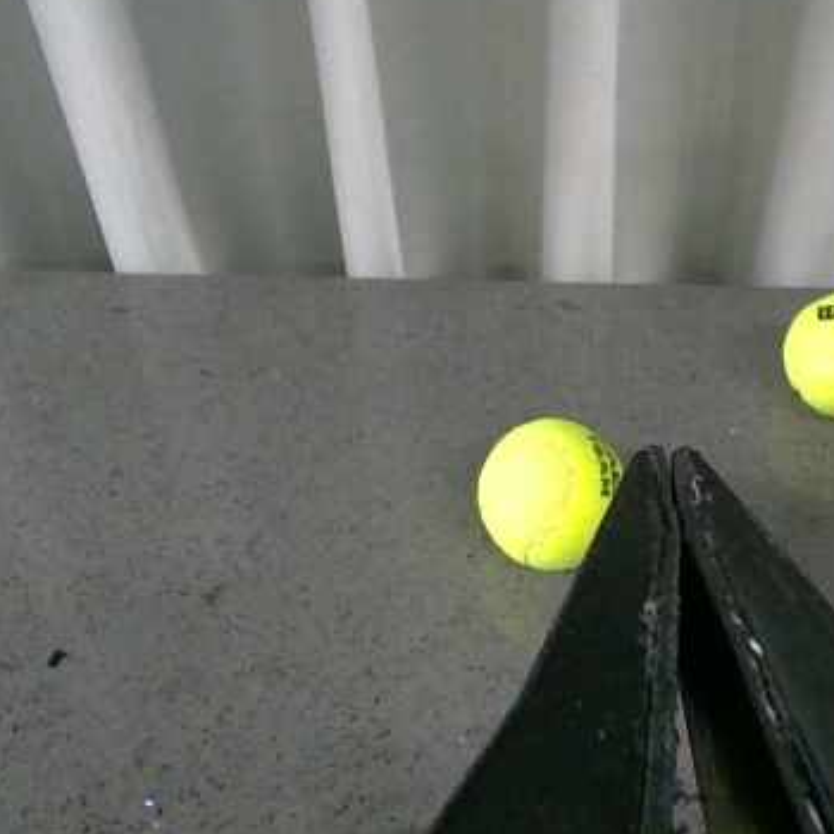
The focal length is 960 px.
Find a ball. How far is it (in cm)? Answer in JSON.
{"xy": [549, 480], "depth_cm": 41.2}
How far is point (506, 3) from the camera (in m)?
0.550
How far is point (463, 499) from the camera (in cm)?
47.7
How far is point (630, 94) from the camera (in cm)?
56.3
